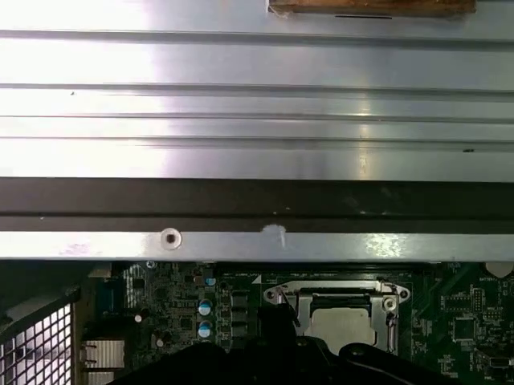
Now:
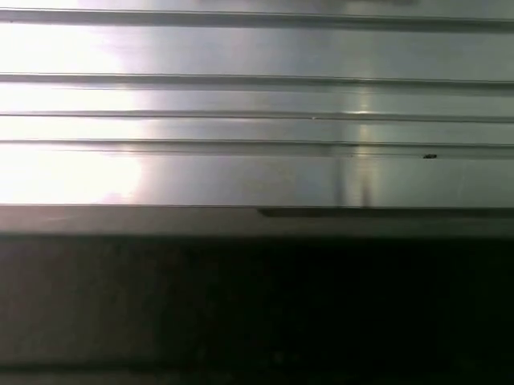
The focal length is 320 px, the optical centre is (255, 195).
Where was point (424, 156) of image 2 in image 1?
[463, 150]
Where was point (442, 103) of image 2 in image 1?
[479, 107]
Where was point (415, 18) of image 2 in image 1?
[461, 39]
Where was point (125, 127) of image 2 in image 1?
[229, 127]
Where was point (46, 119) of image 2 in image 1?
[165, 120]
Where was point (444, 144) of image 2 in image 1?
[480, 141]
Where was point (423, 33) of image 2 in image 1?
[466, 52]
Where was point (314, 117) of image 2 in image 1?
[379, 119]
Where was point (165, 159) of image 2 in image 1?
[260, 152]
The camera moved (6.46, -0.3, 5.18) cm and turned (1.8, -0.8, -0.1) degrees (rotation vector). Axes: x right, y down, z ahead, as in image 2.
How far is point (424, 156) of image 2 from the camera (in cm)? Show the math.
In image 1: (463, 150)
Lens distortion: small
With the camera's turn undone = (463, 150) rotated by (-1.8, 0.8, 0.1) degrees = (469, 160)
Shift in x = 469 − 424 = 45 px
Pixels from centre = 469 − 255 = 214 px
Depth = (focal length × move right − pixels from centre × move ahead) ÷ shift = (320 × 6.46 − 214 × 5.18) ÷ 45 = (2067.2 − 1108.52) ÷ 45 = 958.68 ÷ 45 = 21.3 cm
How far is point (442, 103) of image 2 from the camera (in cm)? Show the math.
In image 1: (479, 107)
Lens distortion: small
With the camera's turn undone = (479, 107) rotated by (-1.8, 0.8, 0.1) degrees = (484, 117)
Shift in x = 484 − 442 = 42 px
Pixels from centre = 484 − 255 = 229 px
Depth = (focal length × move right − pixels from centre × move ahead) ÷ shift = (320 × 6.46 − 229 × 5.18) ÷ 42 = (2067.2 − 1186.22) ÷ 42 = 880.98 ÷ 42 = 21.0 cm
